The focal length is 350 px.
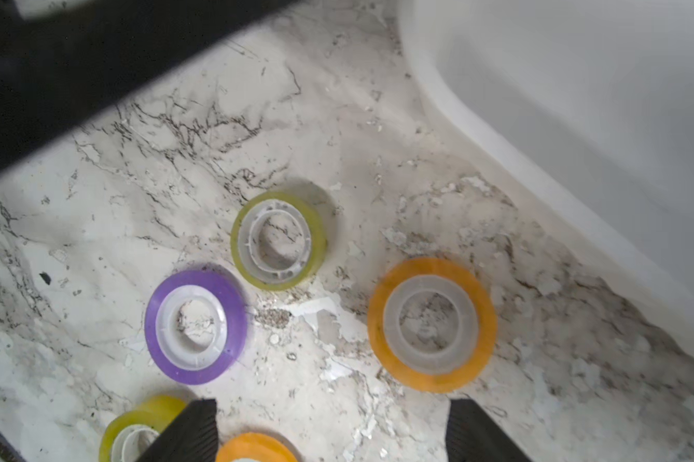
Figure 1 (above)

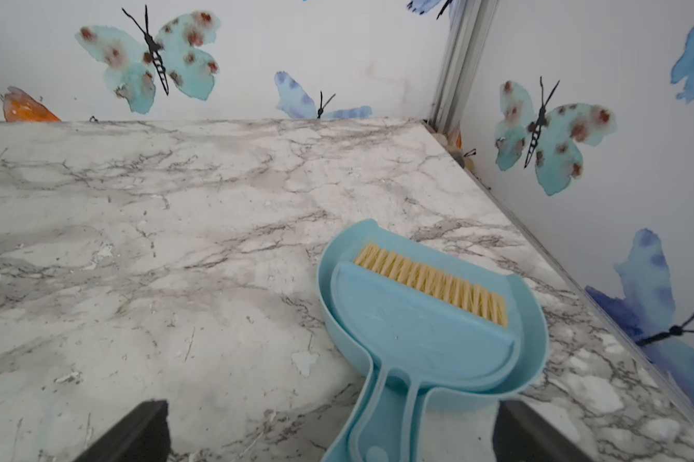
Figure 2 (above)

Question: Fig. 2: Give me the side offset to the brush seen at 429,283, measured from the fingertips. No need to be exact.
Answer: Right: 71 mm

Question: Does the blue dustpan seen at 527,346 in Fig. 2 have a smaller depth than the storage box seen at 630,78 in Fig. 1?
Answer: Nope

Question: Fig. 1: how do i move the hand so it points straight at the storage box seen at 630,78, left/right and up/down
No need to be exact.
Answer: Right: 124 mm / up: 75 mm

